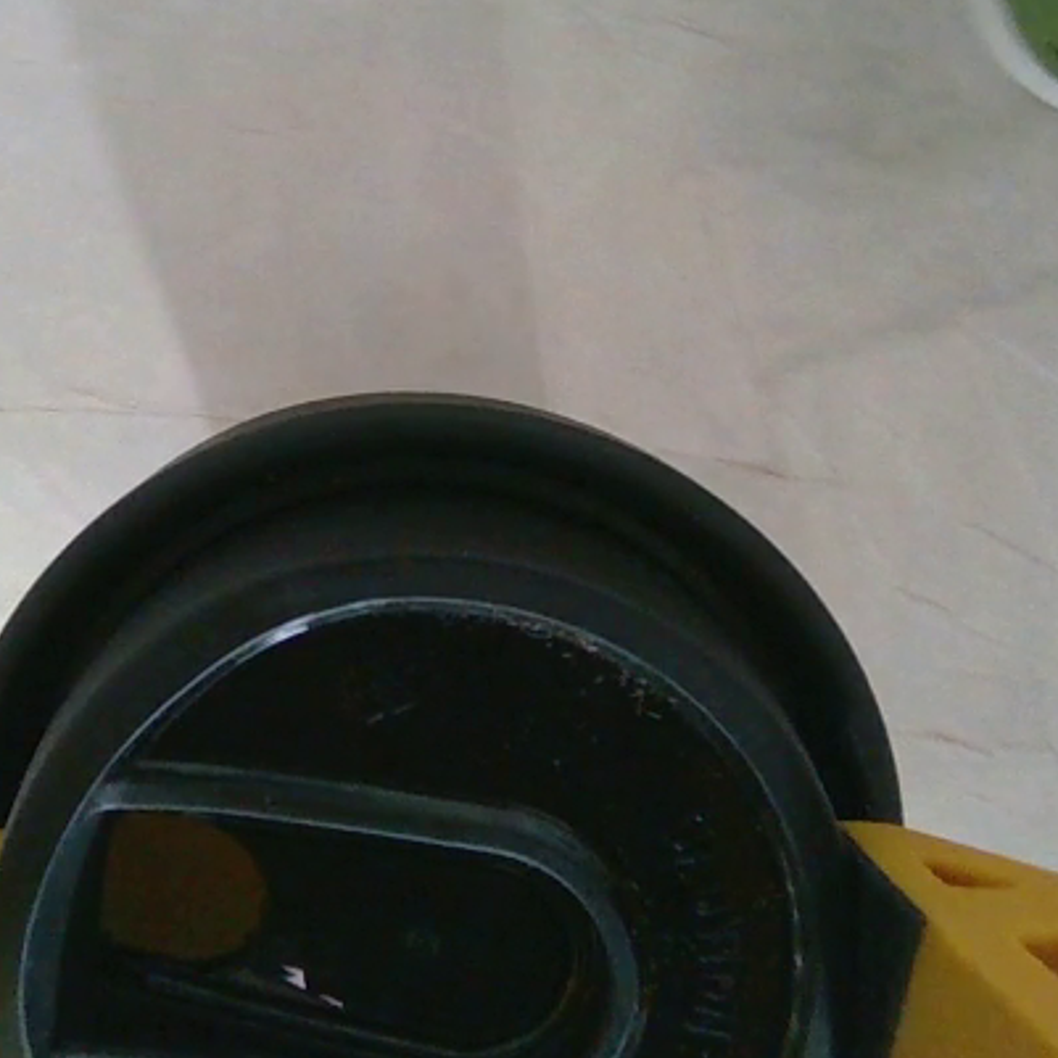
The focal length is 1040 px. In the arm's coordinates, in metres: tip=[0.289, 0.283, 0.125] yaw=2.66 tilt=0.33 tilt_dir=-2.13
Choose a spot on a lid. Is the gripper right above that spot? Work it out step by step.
Lid: pixel (426, 734)
Spot straight below the gripper: (429, 890)
Error right in the picture ≈ -0.001 m
Error up in the picture ≈ 0.017 m
Picture right, in the arm's axes = (cos(yaw), sin(yaw)) = (cos(2.66), sin(2.66)) = (-0.886, 0.463)
Picture up, in the arm's axes = (-sin(yaw), cos(yaw)) = (-0.463, -0.886)
Move = error right × picture right + error up × picture up = -0.001 × (-0.886, 0.463) + 0.017 × (-0.463, -0.886) = (-0.007, -0.016) m
Goal = tip + move = (0.289, 0.283) + (-0.007, -0.016) = (0.282, 0.267) m
Distance to move = √((-0.007)² + (-0.016)²) = 0.017 m
Lined up (within 0.02 m)? 0.017 < 0.02, so yes
